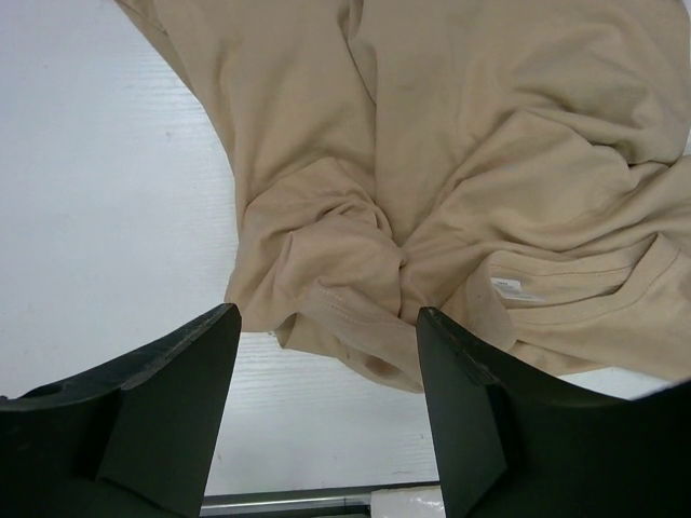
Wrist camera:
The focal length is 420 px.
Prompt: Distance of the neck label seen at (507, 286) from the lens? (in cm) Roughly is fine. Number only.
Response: 29

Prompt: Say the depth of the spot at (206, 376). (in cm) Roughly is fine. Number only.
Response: 12

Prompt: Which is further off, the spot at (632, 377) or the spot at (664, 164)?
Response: spot at (632, 377)

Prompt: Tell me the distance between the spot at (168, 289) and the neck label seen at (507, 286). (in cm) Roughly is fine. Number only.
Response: 24

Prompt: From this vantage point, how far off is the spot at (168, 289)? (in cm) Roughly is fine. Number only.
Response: 31

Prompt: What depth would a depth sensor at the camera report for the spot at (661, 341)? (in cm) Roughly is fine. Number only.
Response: 30

